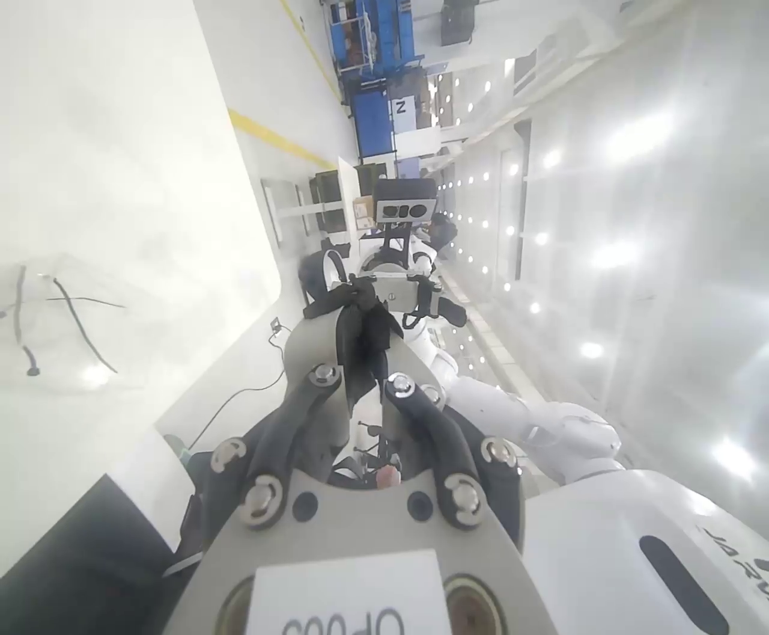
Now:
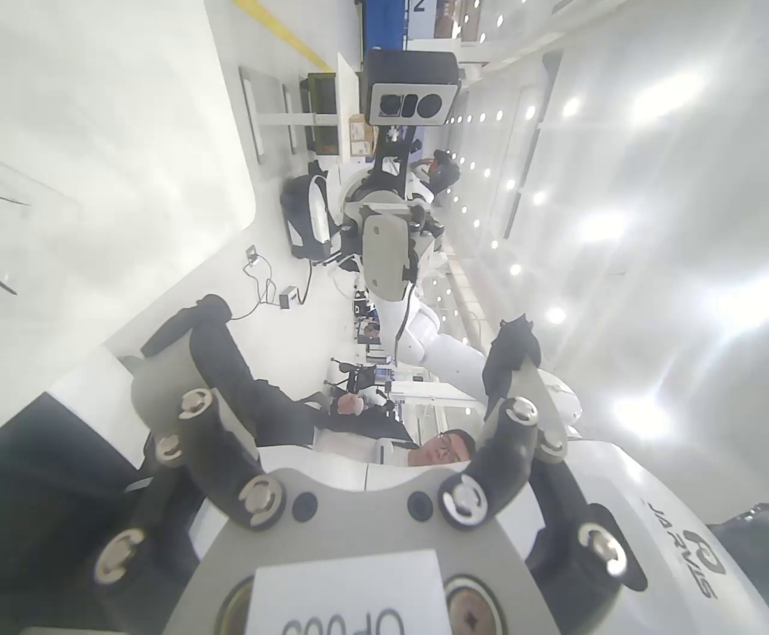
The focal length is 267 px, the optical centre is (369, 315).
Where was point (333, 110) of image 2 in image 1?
[338, 198]
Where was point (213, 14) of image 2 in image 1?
[241, 147]
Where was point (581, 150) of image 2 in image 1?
[570, 192]
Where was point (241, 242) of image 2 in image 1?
[268, 316]
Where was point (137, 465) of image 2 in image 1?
[174, 549]
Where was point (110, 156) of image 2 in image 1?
[179, 266]
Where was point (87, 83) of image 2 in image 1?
[168, 221]
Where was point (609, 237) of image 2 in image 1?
[623, 264]
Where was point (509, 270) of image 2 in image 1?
[529, 309]
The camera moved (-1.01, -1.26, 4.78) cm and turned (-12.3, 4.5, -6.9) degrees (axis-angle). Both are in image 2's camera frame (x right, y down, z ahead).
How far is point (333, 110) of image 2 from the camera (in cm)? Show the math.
In image 1: (338, 198)
Lens distortion: small
Without the rotation = (338, 198) rotated by (12.3, -4.5, 6.9) degrees = (331, 115)
Parallax in y = 115 - 110 = 5 px, too small to triangulate
Estimated depth ≈ 251.1 cm
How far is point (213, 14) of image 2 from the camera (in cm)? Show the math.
In image 1: (241, 147)
Lens distortion: small
Without the rotation = (241, 147) rotated by (12.3, -4.5, 6.9) degrees = (216, 21)
Parallax in y = 21 - 14 = 7 px, too small to triangulate
Estimated depth ≈ 133.9 cm
